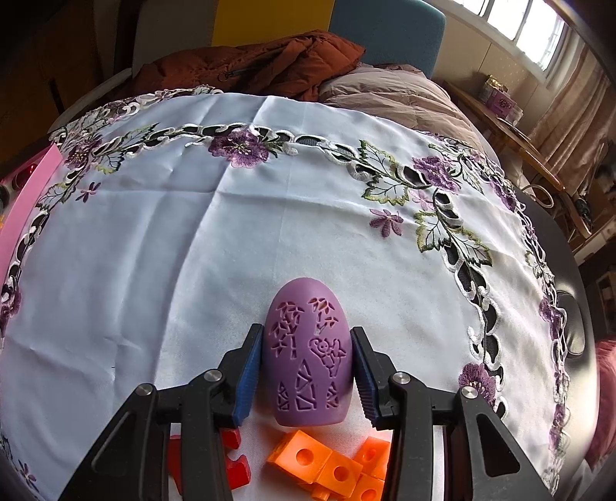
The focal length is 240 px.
Query: Assuming they are the same real size, which would fill more of this camera's frame, the purple carved egg at [307, 362] or the brown jacket at [292, 66]?
Result: The purple carved egg
Query: Right or left: which direction should I push the embroidered white cloth at [183, 205] to widen its gap from the photo's centre line?
Result: Left
Query: A graduated filter darkens the photo progressively toward its top edge. Which of the brown jacket at [292, 66] or the purple carved egg at [307, 362] gets darkened more?
Result: The brown jacket
